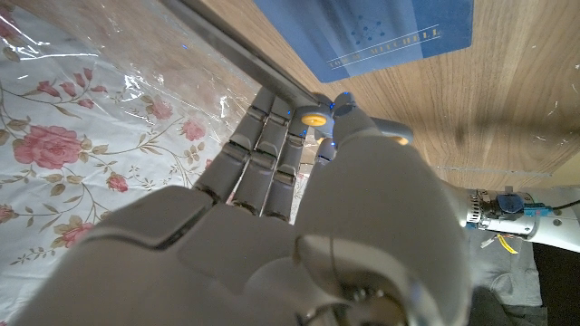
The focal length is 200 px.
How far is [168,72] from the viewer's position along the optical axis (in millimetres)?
414

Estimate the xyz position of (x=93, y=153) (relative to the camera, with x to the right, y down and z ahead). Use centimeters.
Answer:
(-43.3, -3.3, 43.7)

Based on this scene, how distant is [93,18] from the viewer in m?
0.311

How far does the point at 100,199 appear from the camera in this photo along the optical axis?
0.453 m

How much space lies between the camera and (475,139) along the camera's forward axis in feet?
1.220

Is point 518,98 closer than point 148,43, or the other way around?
point 518,98

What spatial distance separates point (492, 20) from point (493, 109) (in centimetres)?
15.5

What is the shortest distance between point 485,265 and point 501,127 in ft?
3.623

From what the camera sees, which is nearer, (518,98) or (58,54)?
(518,98)

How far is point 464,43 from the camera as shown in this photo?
0.183 metres

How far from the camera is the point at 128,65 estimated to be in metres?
0.419

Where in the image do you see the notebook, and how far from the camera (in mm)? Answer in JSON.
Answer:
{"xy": [381, 32], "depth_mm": 192}

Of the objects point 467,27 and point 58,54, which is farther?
point 58,54

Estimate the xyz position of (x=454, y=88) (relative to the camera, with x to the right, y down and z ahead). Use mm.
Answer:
(213, -100, 267)

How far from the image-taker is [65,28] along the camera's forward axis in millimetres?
350

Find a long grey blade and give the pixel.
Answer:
(245,65)

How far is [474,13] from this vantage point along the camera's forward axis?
177 mm

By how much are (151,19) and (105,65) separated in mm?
256

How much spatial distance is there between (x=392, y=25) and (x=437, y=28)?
0.037m
